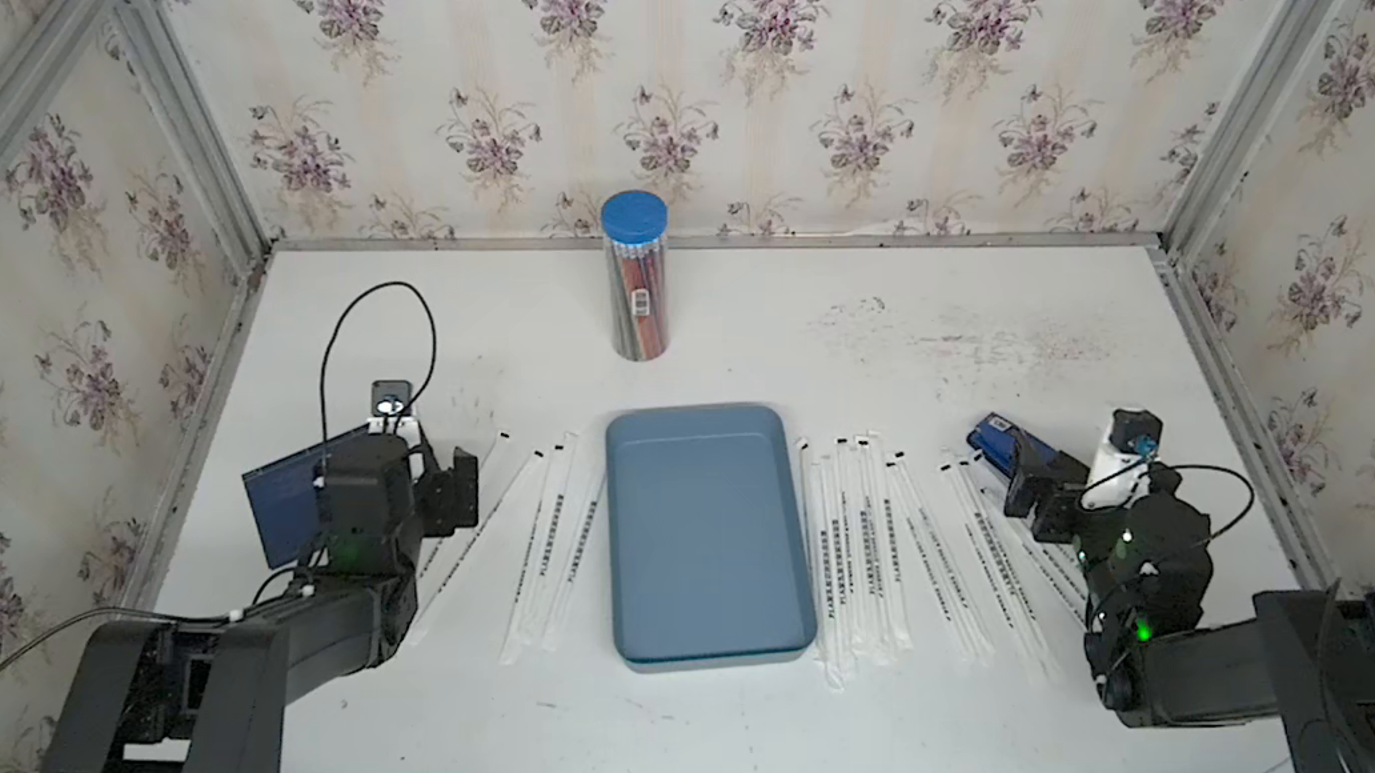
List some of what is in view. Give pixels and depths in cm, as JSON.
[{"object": "pencil tube with blue lid", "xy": [636, 223], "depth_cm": 97.8}]
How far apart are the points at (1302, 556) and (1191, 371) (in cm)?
22.7
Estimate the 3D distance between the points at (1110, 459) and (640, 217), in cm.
48.6
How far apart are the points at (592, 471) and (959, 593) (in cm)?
38.5
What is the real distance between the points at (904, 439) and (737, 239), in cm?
37.1
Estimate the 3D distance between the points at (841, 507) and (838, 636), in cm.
13.9
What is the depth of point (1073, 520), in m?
0.833
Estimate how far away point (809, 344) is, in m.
1.140
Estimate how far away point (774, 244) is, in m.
1.273
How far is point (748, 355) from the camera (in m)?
1.115
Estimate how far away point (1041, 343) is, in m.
1.138
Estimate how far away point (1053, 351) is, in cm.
113.0
